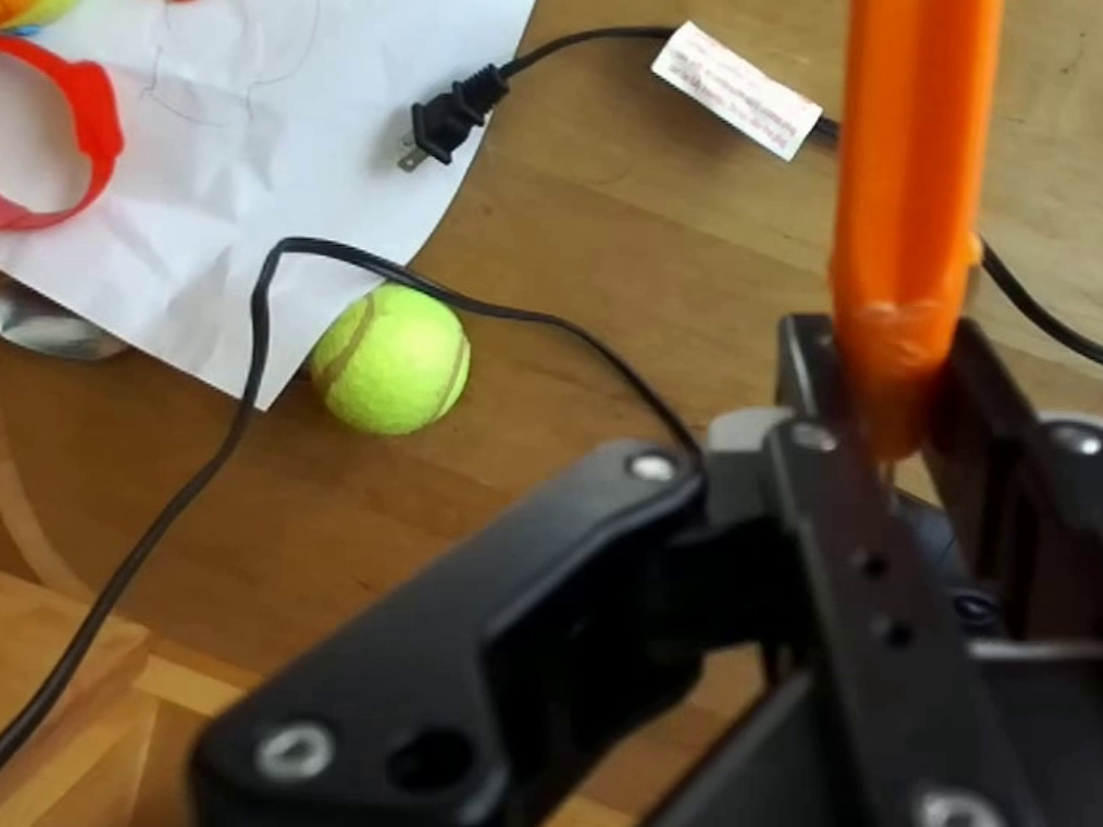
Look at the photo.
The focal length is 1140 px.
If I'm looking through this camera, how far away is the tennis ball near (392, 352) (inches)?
18in
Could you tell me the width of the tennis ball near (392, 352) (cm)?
6cm
